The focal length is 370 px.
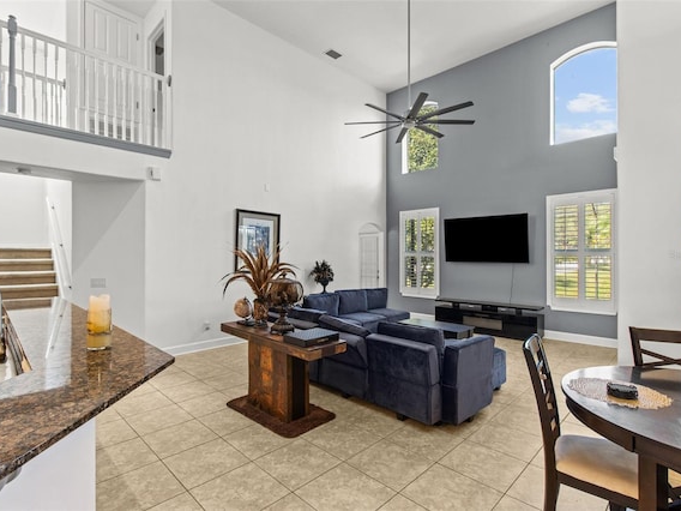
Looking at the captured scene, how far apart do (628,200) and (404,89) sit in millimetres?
6332

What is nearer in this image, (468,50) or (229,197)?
(229,197)

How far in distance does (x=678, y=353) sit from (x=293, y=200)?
5.52 meters

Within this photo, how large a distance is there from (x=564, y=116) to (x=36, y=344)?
24.6 ft

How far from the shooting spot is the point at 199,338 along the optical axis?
5.47 meters

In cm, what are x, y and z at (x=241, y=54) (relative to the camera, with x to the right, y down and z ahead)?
(-163, -329, 601)

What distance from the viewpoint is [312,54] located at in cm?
717

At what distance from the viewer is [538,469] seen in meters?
2.52

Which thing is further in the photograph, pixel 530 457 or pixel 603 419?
pixel 530 457

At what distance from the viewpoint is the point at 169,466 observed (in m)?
2.47

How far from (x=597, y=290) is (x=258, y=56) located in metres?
6.71

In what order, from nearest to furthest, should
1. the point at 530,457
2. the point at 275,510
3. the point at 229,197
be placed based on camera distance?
the point at 275,510, the point at 530,457, the point at 229,197

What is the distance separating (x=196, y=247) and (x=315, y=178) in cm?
288

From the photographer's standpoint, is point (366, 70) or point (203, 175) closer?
point (203, 175)

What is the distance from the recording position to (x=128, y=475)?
236 cm

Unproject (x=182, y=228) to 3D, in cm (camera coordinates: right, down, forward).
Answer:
(-228, -39, 528)

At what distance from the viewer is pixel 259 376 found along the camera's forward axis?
3350 millimetres

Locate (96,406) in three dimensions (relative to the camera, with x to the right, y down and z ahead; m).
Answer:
(-0.67, 0.41, 1.00)

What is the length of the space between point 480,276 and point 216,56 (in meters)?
5.98

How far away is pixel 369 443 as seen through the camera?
2824 mm

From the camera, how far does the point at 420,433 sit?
300cm

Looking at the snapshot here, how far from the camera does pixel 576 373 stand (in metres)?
2.01

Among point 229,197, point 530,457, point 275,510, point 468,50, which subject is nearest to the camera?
point 275,510
